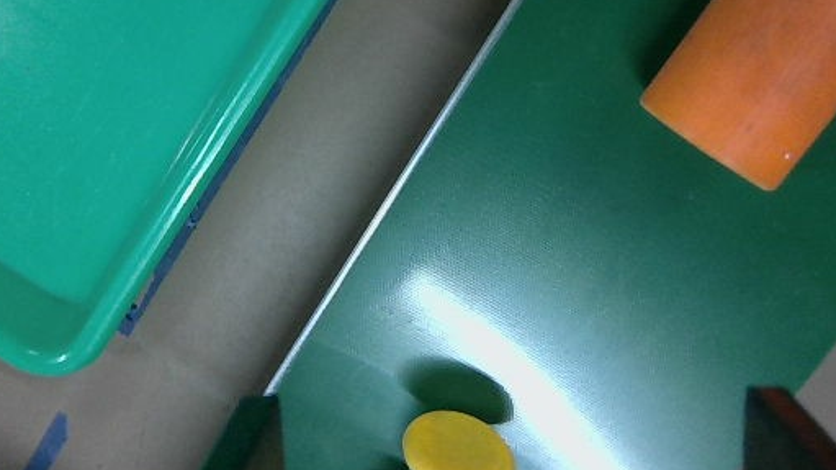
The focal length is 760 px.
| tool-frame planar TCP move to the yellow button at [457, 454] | 1.0 cm left and 5.7 cm down |
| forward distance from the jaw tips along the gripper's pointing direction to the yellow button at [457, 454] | 8.4 cm |
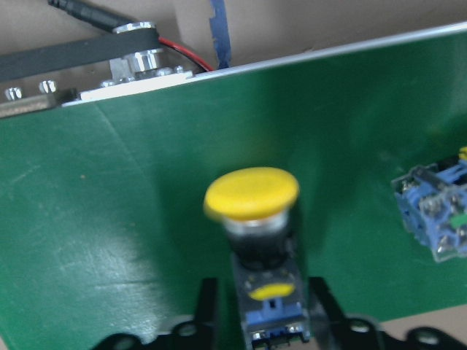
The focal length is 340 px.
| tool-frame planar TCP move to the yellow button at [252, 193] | 0.5 cm left and 5.2 cm up |
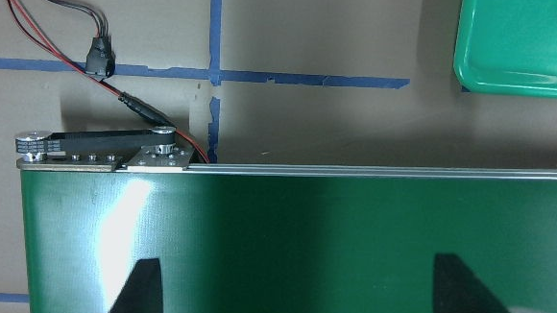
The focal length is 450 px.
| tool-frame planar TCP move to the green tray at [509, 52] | 22.3 cm right and 7.9 cm up |
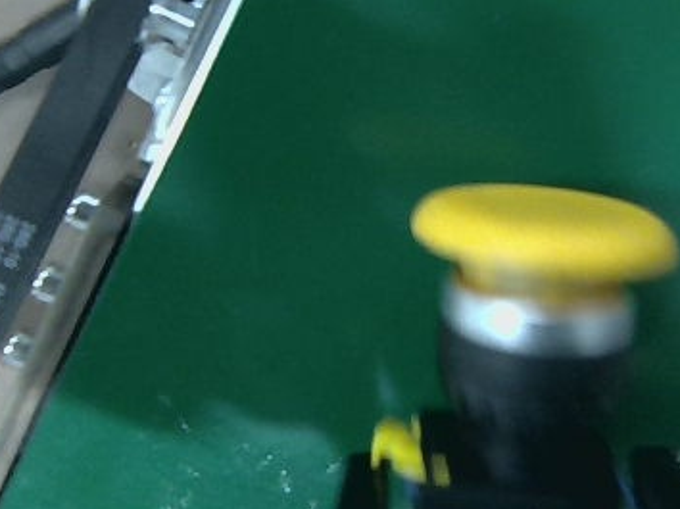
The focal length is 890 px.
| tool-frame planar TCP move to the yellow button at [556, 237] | 0.6 cm right and 5.1 cm up |
